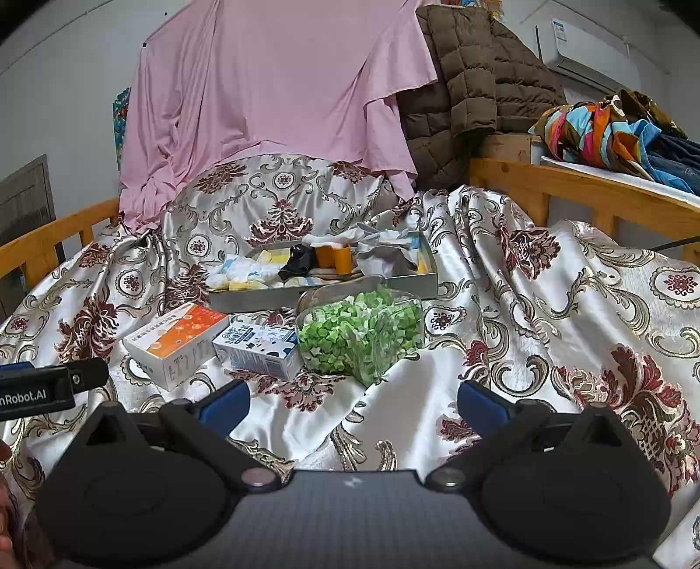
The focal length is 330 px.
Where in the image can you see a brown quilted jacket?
(473, 75)

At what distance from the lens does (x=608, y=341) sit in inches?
9.20

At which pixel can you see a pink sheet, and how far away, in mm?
(271,96), 965 mm

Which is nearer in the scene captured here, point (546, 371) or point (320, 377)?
point (546, 371)

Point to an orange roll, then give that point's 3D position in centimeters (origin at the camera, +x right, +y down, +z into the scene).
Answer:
[339, 257], at (-2.1, -6.9, 46.4)

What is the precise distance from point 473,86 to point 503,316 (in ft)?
2.06

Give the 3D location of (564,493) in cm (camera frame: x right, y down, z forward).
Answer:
(3.8, 3.4, 4.3)

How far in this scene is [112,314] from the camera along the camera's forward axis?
0.39m

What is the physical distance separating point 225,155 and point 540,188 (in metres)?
1.00

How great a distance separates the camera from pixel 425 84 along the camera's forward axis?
0.74 m

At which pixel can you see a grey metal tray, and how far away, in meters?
(255,300), 0.450 meters

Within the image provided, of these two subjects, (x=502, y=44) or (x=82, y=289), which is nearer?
(x=82, y=289)

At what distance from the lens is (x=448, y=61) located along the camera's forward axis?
26.11 inches

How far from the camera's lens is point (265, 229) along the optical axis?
714mm

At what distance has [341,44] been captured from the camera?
0.92m

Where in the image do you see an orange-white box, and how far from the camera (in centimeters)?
(175, 342), 31.6 centimeters

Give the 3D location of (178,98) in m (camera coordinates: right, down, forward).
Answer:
(-0.673, -0.793, 0.927)

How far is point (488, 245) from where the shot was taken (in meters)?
0.46

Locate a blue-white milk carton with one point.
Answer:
[258, 348]

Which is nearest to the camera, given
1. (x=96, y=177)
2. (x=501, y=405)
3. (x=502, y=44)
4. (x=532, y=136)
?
(x=501, y=405)

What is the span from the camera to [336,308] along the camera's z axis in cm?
36.3

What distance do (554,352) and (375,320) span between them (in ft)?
0.61

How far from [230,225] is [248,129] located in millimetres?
522
